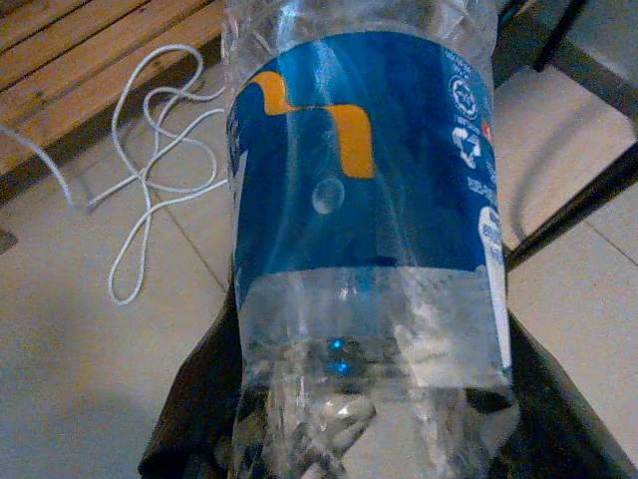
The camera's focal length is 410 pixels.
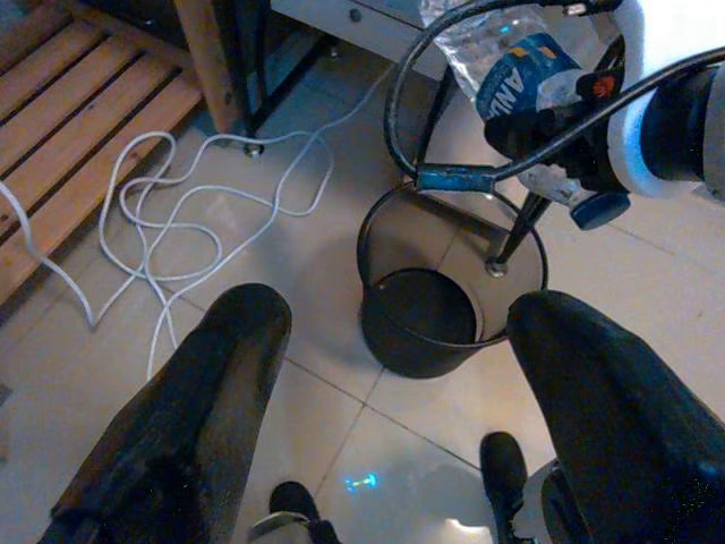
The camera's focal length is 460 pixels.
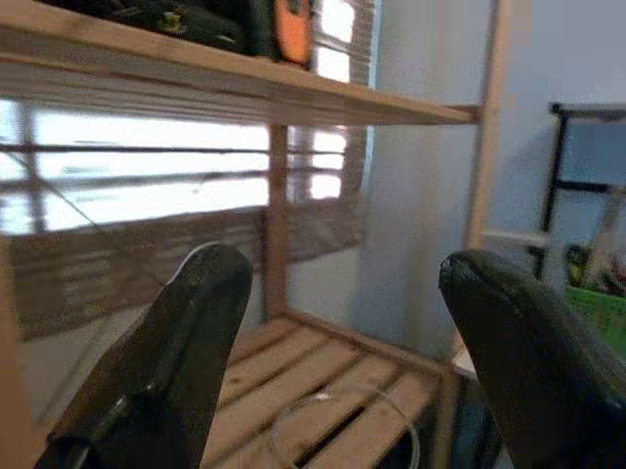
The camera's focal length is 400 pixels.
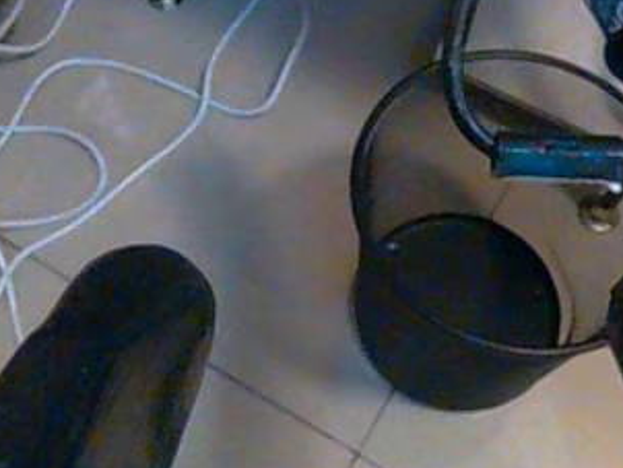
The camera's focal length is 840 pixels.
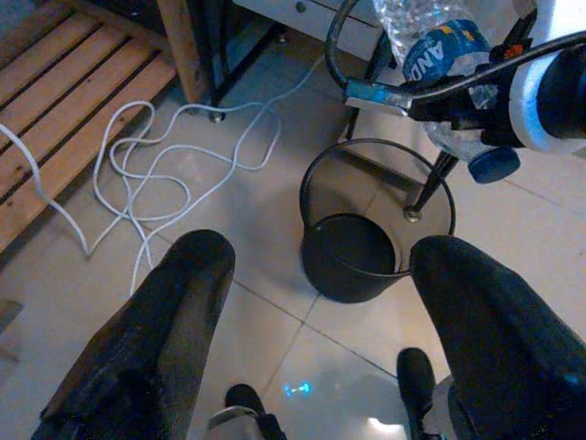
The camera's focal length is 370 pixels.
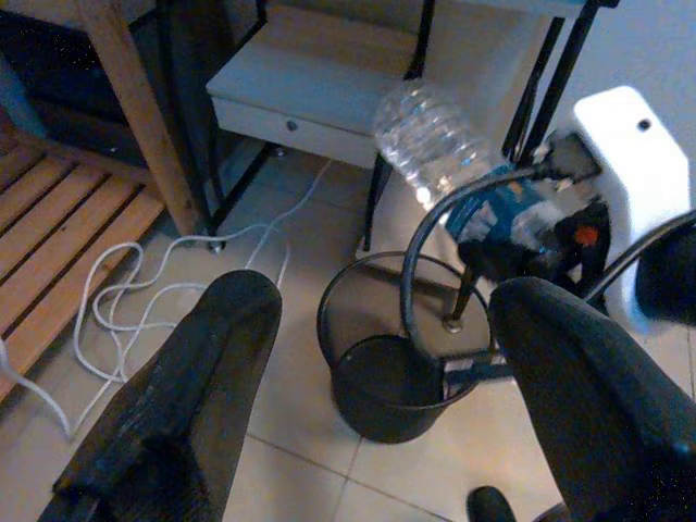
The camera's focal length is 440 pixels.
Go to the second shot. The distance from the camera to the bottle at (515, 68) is 11.1 inches.
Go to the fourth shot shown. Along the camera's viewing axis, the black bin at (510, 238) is 32.6 inches out.
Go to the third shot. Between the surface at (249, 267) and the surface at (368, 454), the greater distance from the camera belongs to the surface at (368, 454).
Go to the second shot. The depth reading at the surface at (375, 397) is 29.7 inches.
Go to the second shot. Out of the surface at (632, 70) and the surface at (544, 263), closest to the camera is the surface at (632, 70).
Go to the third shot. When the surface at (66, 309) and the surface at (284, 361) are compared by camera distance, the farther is the surface at (284, 361).
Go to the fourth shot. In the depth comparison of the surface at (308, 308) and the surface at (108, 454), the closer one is the surface at (108, 454).
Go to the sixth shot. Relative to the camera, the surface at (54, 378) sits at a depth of 32.1 inches.
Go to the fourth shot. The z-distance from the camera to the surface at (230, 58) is 36.0 inches.
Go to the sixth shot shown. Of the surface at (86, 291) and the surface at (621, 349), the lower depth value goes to the surface at (621, 349).
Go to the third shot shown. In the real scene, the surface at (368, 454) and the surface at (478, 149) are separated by 22.3 inches, point to point.
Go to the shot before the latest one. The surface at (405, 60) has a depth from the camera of 11.4 inches.
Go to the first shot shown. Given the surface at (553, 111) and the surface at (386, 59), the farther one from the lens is the surface at (553, 111).
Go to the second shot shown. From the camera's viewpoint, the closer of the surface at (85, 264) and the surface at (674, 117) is the surface at (674, 117).
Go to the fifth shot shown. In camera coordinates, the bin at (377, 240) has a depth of 31.8 inches.
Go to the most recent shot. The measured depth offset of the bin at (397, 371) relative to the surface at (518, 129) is 4.7 inches.
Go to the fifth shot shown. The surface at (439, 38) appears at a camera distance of 10.4 inches.
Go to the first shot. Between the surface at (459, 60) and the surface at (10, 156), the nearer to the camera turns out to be the surface at (459, 60).
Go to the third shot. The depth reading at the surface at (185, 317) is 2.7 inches.
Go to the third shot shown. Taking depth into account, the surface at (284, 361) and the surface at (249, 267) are 32.3 inches apart.
